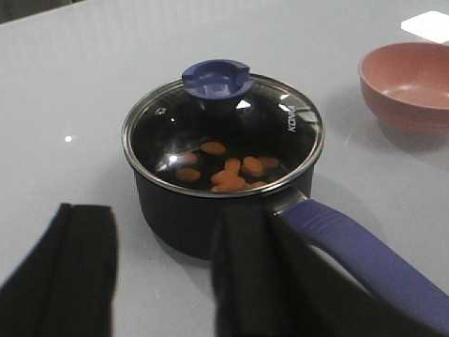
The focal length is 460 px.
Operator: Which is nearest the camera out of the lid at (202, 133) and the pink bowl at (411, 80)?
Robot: The lid
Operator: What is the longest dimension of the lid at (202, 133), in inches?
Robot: Around 6.7 inches
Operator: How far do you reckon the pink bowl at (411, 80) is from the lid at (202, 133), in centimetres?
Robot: Around 29.6 centimetres
